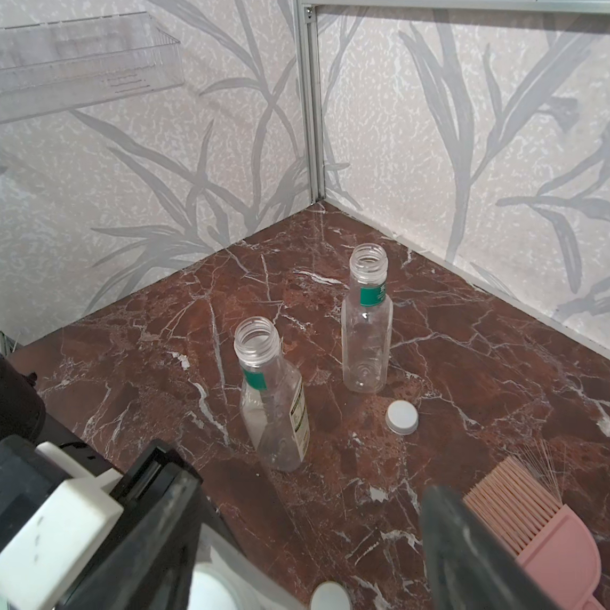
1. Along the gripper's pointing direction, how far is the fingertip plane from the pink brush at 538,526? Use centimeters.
16.8 centimeters.
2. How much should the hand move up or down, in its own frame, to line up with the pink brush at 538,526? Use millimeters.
274 millimeters down.
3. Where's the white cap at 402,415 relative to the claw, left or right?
Right.
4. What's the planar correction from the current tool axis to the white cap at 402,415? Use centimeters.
11.9 centimeters right, then 24.9 centimeters down.
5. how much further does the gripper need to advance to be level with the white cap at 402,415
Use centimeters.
28.6 centimeters.
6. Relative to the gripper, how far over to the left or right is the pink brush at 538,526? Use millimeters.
233 millimeters right.
